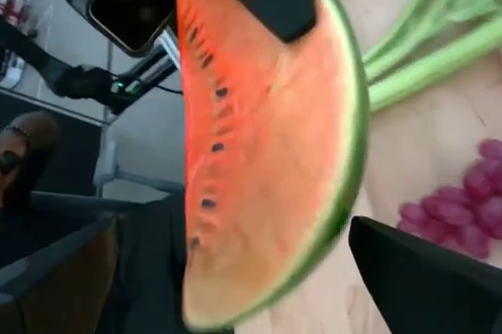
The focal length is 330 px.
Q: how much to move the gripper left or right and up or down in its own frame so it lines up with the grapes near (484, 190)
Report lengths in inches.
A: Shift 7.4 inches to the right and 1.6 inches down.
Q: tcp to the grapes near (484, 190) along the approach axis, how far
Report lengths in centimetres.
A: 12.0 centimetres in the pointing direction.
